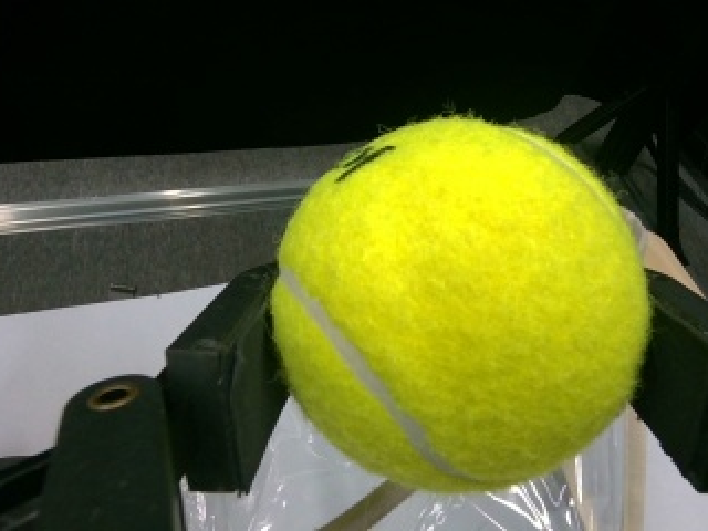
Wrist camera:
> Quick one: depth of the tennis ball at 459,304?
I'd estimate 65 mm.
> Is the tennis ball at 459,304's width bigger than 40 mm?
yes
